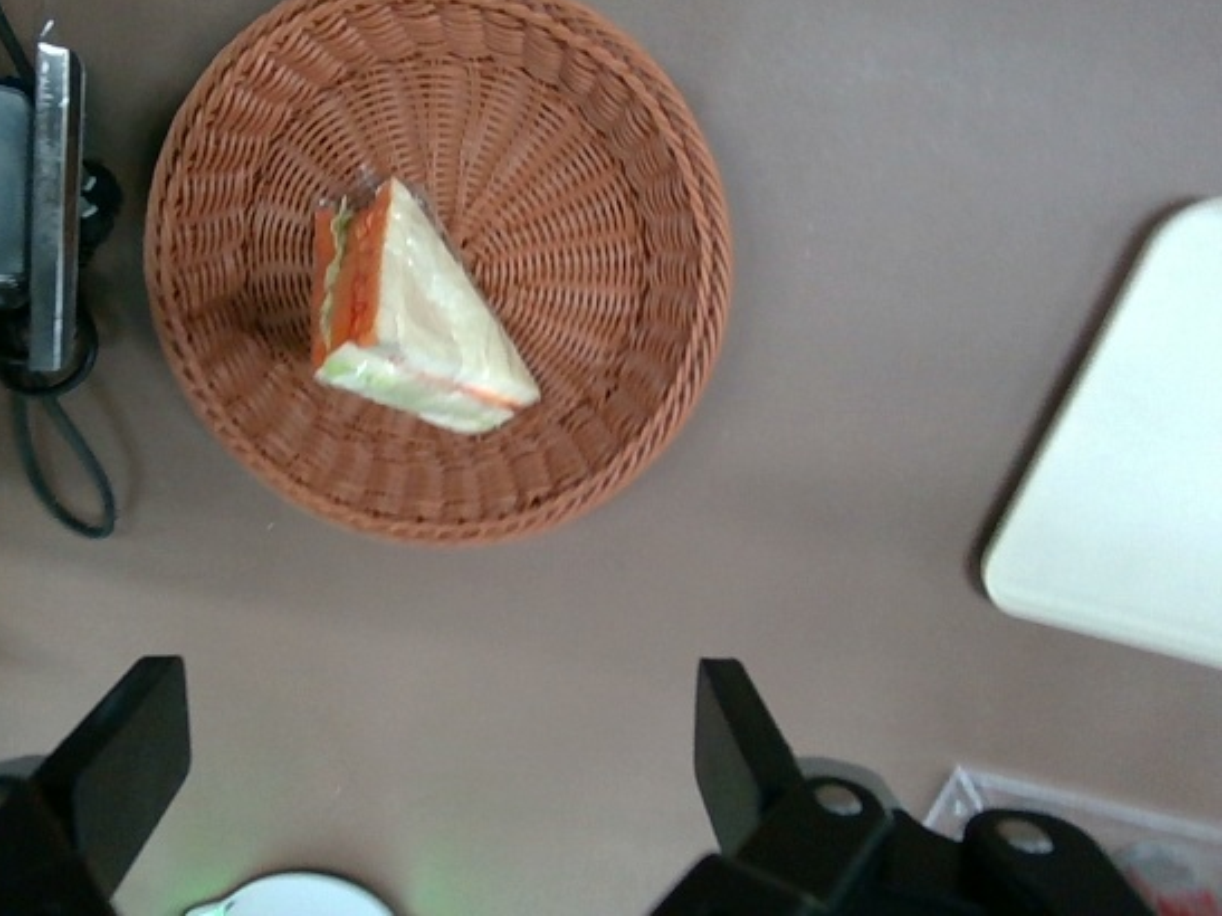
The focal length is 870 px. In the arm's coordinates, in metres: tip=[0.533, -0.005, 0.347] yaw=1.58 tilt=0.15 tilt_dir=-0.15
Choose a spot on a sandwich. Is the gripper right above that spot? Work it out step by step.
Sandwich: pixel (407, 318)
Where the gripper would land: (500, 303)
Gap right in the picture ≈ -0.038 m
Gap up in the picture ≈ 0.012 m
Picture right, in the arm's axes = (cos(yaw), sin(yaw)) = (cos(1.58), sin(1.58)) = (-0.009, 1.000)
Picture up, in the arm's axes = (-sin(yaw), cos(yaw)) = (-1.000, -0.009)
Move = gap right · picture right + gap up · picture up = -0.038 · (-0.009, 1.000) + 0.012 · (-1.000, -0.009) = (-0.012, -0.038) m
New position = tip + move = (0.533, -0.005) + (-0.012, -0.038) = (0.521, -0.043) m
Distance to move = √((-0.012)² + (-0.038)²) = 0.040 m
Lined up (within 0.02 m)? 0.040 ≥ 0.02, so no
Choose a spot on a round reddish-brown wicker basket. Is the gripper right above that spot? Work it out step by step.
Round reddish-brown wicker basket: pixel (619, 204)
Where the gripper would land: (500, 303)
Gap right in the picture ≈ 0.064 m
Gap up in the picture ≈ 0.051 m
Picture right, in the arm's axes = (cos(yaw), sin(yaw)) = (cos(1.58), sin(1.58)) = (-0.009, 1.000)
Picture up, in the arm's axes = (-sin(yaw), cos(yaw)) = (-1.000, -0.009)
Move = gap right · picture right + gap up · picture up = 0.064 · (-0.009, 1.000) + 0.051 · (-1.000, -0.009) = (-0.052, 0.064) m
New position = tip + move = (0.533, -0.005) + (-0.052, 0.064) = (0.481, 0.059) m
Distance to move = √((-0.052)² + 0.064²) = 0.082 m
Lined up (within 0.02 m)? 0.082 ≥ 0.02, so no
